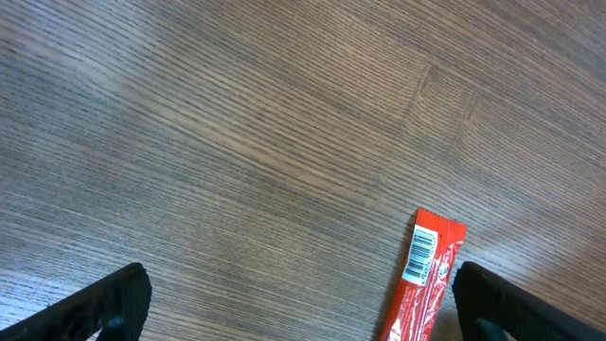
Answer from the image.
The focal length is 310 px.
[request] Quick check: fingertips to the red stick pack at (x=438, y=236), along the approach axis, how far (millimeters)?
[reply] Something like 77 mm.
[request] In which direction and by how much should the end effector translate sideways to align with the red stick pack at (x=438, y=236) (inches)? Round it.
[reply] Approximately 3 in right.
